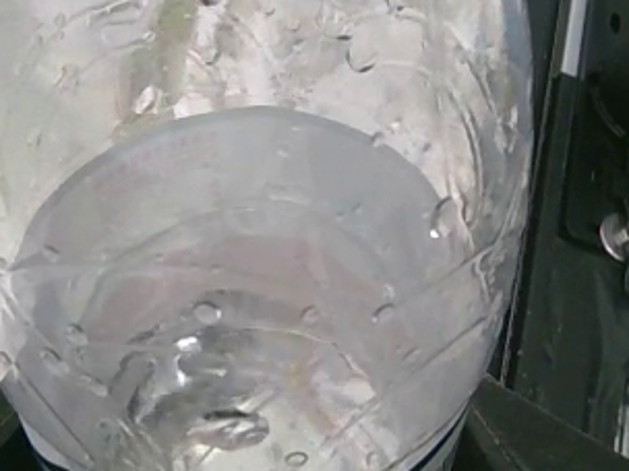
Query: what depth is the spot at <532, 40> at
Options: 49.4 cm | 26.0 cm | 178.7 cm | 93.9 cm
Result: 49.4 cm
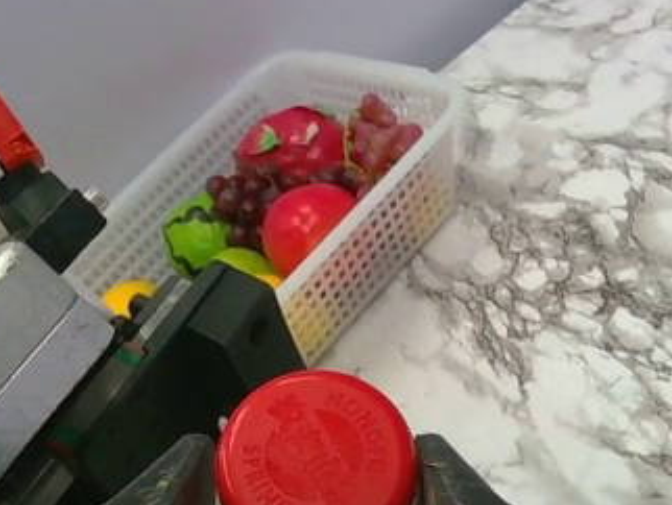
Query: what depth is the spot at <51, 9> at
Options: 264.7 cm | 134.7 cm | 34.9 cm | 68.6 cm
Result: 68.6 cm
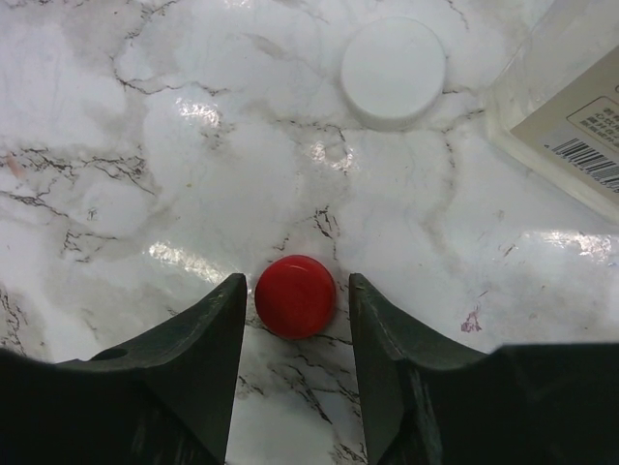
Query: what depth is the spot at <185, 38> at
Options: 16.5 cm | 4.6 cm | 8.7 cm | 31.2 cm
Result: 16.5 cm
